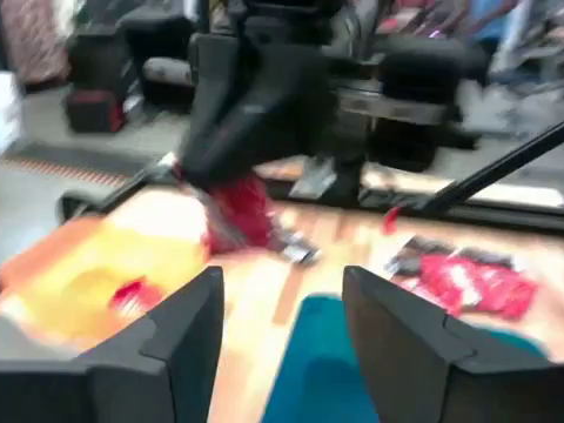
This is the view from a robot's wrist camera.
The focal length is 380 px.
- which one is more distant the surface at (118, 322) or the surface at (29, 72)
= surface at (29, 72)
- which one is more distant the surface at (89, 156) or the surface at (440, 116)
= surface at (89, 156)
- which one is more distant the surface at (562, 246) or the surface at (143, 328)
= surface at (562, 246)
- How far off is the surface at (307, 250) from whoever took this picture (centimetres)?
= 51.9
- Estimate the true distance between the surface at (29, 72) and the surface at (89, 156). Give it in centimetres.
= 193.4
